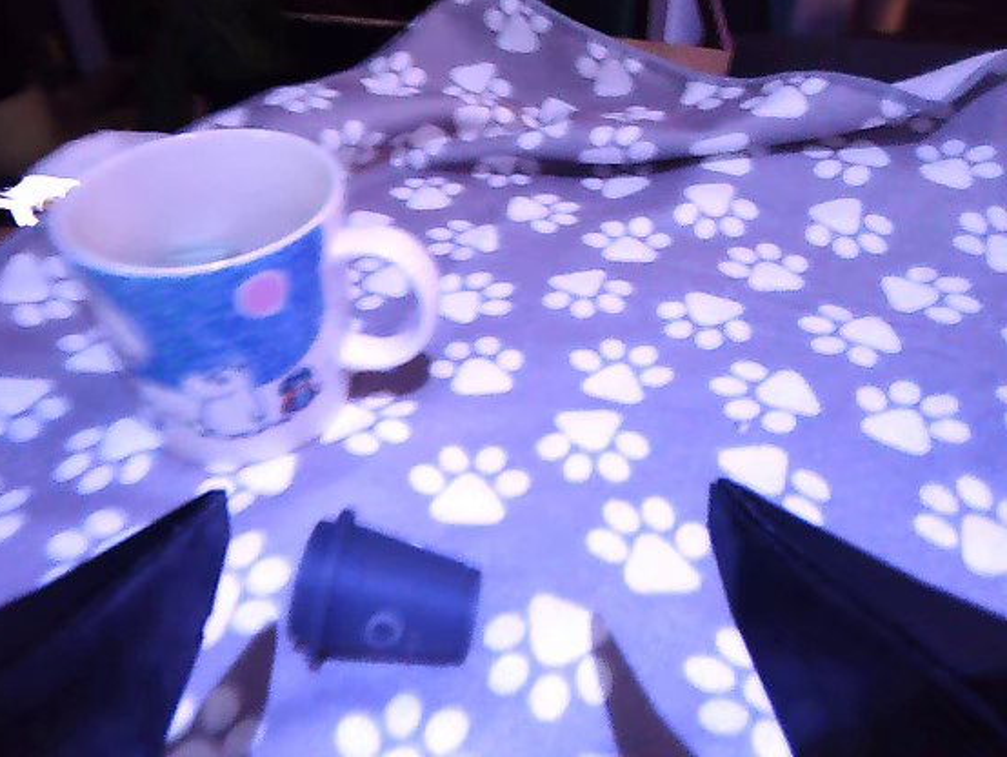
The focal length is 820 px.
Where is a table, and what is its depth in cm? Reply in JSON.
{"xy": [787, 339], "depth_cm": 29.2}
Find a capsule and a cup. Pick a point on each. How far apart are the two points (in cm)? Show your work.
Capsule: at (384, 592), depth ~ 19.2 cm
Cup: at (237, 293), depth ~ 21.7 cm
Gap in the image plane ~ 8.1 cm
Depth gap = 21.7 - 19.2 = 2.5 cm
Total distance = sqrt(gap in the image plane**2 + depth gap**2) = sqrt(8.1**2 + 2.5**2) = 8.5 cm
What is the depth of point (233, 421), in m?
0.246
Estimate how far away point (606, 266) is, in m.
0.333
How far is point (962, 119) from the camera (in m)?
0.353
